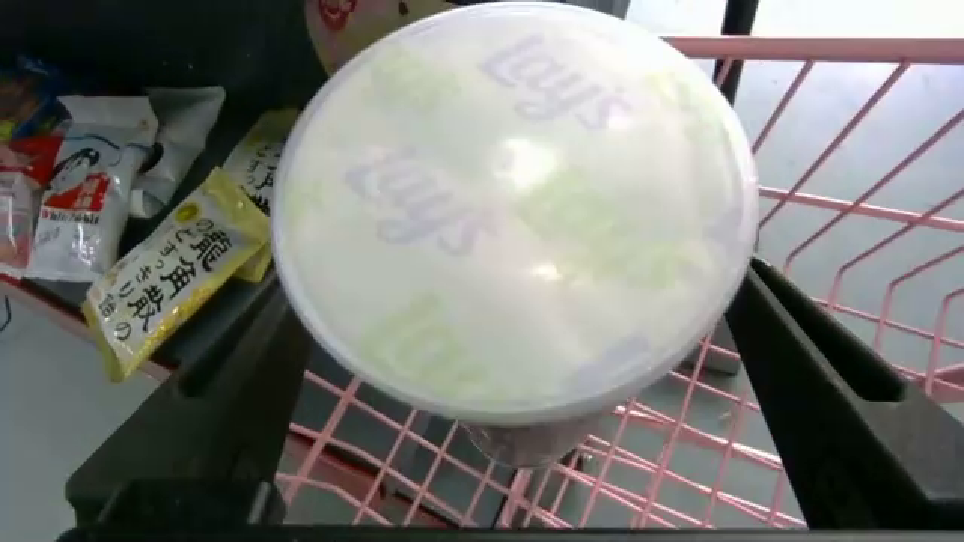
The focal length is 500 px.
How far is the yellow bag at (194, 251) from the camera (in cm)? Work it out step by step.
True span ≈ 18.6 cm
Edge pixels: (98, 342), (248, 200)
Span in the image = √((248 − 98)² + (342 − 200)²) = 207 px
Depth = focal length × true span ÷ span in the image = 500 × 18.6 ÷ 207 = 44.9 cm
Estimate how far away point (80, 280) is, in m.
0.516
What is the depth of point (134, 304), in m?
0.458
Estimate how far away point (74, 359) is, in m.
1.135
